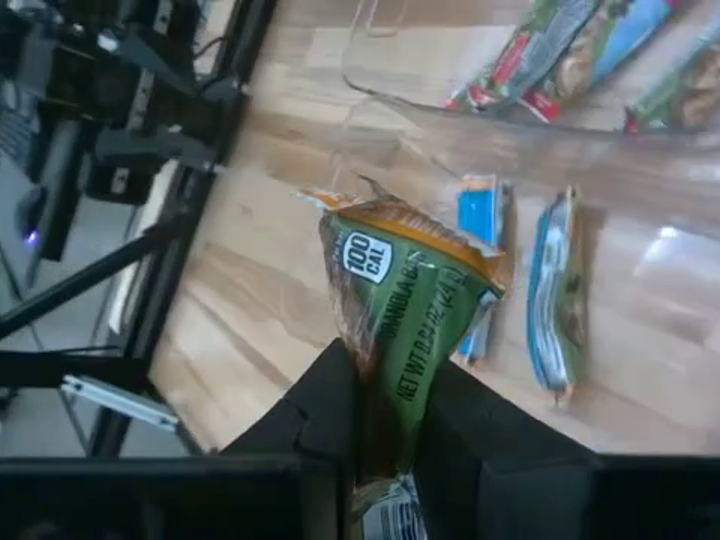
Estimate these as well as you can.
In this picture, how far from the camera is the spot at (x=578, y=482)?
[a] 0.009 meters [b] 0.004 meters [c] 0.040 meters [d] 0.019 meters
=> c
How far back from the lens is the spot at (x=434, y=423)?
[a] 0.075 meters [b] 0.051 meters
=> a
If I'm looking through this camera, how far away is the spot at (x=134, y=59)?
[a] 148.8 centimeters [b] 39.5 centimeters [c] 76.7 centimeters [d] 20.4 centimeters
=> b
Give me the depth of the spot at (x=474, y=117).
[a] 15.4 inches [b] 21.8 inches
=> a
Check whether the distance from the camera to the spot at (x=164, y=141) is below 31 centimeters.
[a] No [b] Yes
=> a
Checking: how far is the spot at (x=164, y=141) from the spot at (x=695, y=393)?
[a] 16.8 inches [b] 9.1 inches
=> a
